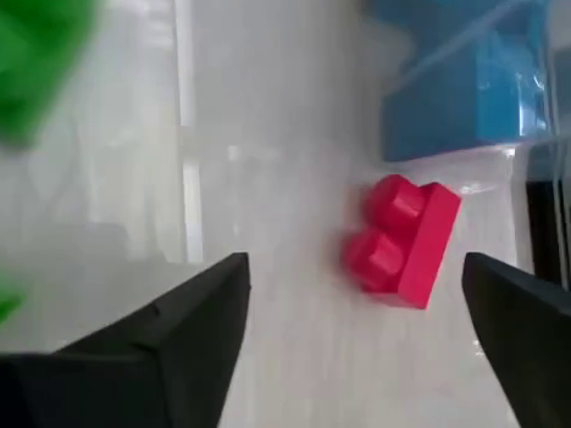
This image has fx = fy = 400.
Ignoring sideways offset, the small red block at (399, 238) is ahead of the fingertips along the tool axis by 7.8 cm.
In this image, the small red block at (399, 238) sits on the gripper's right.
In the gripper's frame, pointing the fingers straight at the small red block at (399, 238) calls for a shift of 3.0 cm to the right and 2.4 cm down.
